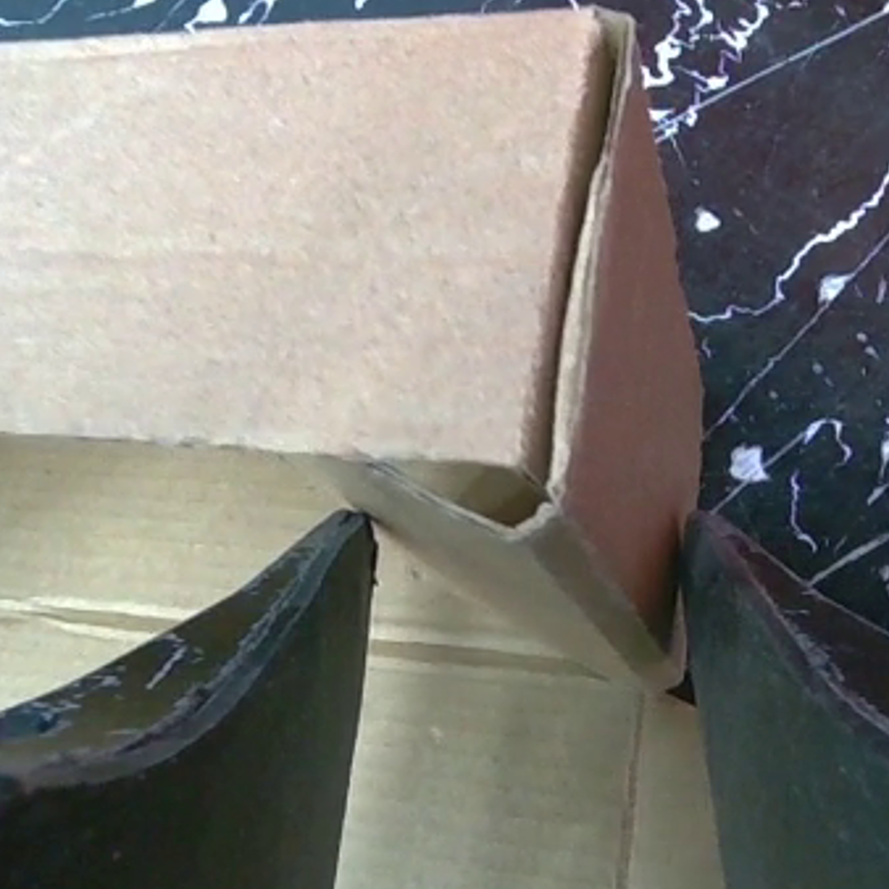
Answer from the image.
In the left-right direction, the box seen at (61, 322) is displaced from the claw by 4.4 cm to the left.
